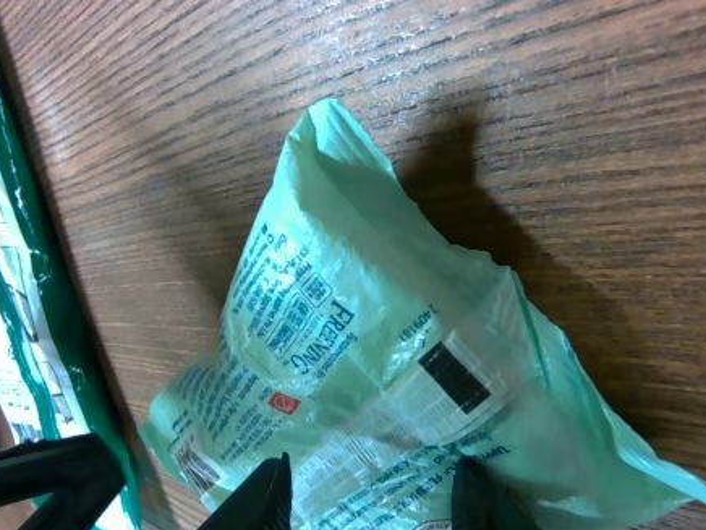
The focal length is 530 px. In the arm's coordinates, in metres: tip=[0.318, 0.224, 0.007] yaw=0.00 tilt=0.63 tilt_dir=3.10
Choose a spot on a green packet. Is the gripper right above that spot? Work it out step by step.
Green packet: at (391, 367)
Where the gripper would land: (378, 477)
Gap right in the image ~ 0.003 m
Gap up in the image ~ 0.025 m
Image right, in the arm's axes = (cos(yaw), sin(yaw)) = (cos(0.00), sin(0.00)) = (1.000, 0.000)
Image up, in the arm's axes = (-sin(yaw), cos(yaw)) = (0.000, 1.000)
Move = gap right * image right + gap up * image up = 0.003 * (1.000, 0.000) + 0.025 * (0.000, 1.000) = (0.003, 0.025) m
New position = tip + move = (0.318, 0.224) + (0.003, 0.025) = (0.321, 0.249) m
Length of the move = sqrt(0.003**2 + 0.025**2) = 0.025 m
Lined up (within 0.02 m)? 0.025 >= 0.02, so no
